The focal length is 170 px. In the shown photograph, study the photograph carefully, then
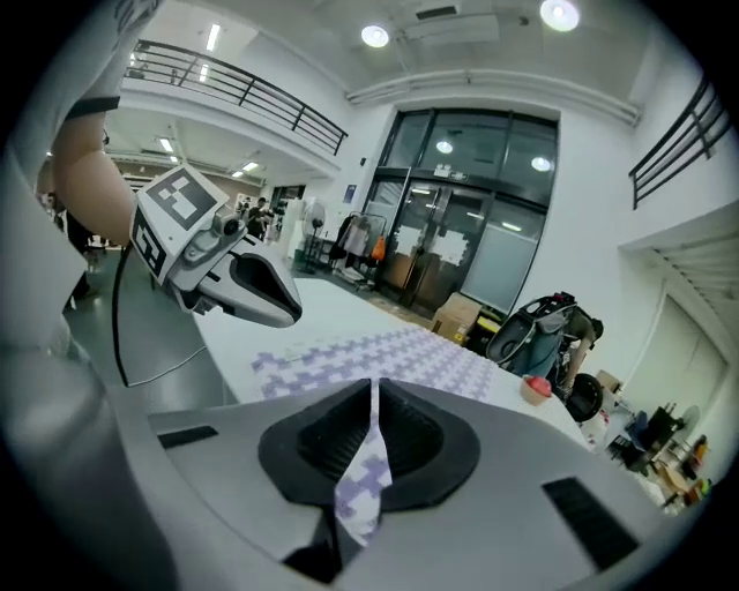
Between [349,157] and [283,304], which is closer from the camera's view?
[283,304]

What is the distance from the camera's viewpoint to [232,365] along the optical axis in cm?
23.2

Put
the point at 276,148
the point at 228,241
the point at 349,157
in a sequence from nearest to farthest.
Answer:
the point at 228,241 < the point at 276,148 < the point at 349,157

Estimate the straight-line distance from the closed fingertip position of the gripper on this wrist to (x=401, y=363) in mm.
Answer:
323

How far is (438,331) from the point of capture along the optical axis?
7.577ft

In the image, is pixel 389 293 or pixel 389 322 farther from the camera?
pixel 389 293

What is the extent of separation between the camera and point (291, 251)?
4.759 meters

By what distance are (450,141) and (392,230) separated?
244.4 centimetres

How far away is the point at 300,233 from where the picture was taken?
4.542 meters

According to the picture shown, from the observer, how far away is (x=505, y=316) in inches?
101.13

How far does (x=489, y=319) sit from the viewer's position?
8.993 feet

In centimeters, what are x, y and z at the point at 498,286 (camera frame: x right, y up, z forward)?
(216.9, 10.3, 263.1)

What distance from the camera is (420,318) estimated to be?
329.1cm

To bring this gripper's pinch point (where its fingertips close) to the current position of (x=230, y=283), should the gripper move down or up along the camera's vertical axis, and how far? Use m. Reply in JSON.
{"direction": "up", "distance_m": 0.062}

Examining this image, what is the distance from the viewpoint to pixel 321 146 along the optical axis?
3901mm

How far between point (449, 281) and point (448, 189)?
1809 mm

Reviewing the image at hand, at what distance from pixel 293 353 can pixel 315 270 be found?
413.1 cm

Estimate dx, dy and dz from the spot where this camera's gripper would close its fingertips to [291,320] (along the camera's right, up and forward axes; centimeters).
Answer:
(-7.6, 2.5, 6.4)

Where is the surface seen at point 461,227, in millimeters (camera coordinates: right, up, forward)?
(1653, 1203, 2933)

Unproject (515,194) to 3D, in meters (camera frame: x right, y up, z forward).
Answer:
(2.443, 1.677, 2.245)

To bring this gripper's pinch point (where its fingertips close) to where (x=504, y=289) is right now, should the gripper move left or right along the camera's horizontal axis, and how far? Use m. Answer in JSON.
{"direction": "right", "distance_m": 2.254}

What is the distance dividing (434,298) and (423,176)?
2583 mm

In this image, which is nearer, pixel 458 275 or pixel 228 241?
pixel 228 241

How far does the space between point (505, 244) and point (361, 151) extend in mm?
4044

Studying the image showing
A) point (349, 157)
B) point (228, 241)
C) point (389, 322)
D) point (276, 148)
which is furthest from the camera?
point (349, 157)

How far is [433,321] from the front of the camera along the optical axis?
235.7cm

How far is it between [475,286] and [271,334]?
3.267m
